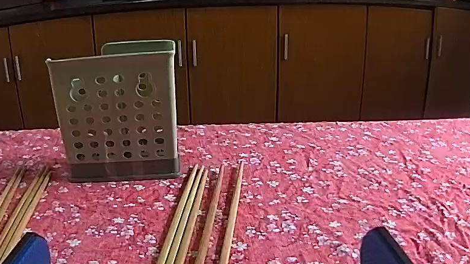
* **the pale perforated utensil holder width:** 12.8 centimeters.
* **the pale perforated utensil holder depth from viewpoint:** 37.7 centimeters.
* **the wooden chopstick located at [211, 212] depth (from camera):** 34.7 centimeters.
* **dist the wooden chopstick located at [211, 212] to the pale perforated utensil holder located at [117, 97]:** 15.0 centimeters.
